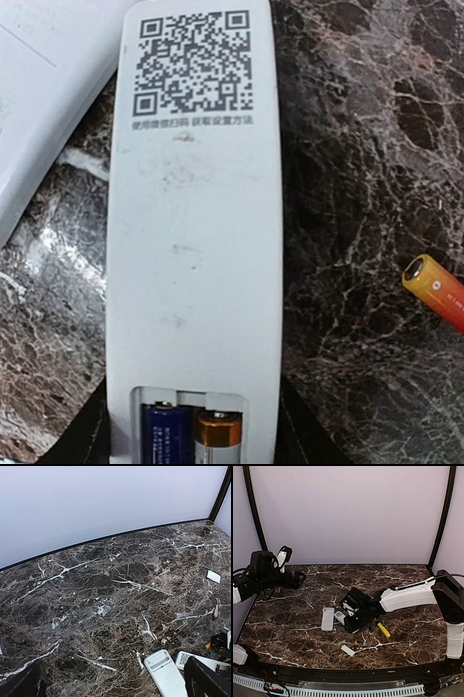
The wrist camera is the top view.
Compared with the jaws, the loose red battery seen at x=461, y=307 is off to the right.
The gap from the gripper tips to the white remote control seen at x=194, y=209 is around 0.054 meters.
